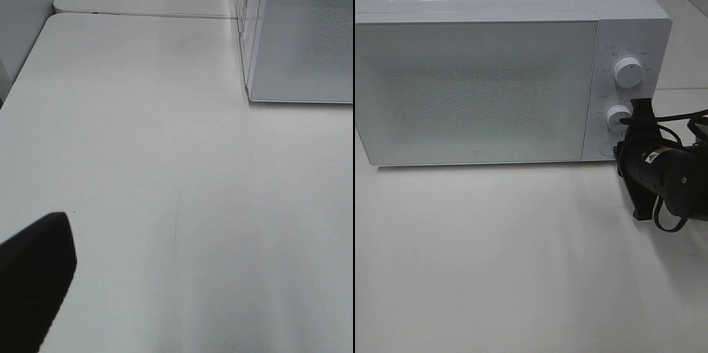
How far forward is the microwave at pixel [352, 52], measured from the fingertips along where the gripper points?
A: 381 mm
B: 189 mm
A
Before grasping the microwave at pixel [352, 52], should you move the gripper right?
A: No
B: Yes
B
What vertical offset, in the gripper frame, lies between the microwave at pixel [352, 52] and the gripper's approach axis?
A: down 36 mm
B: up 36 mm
B
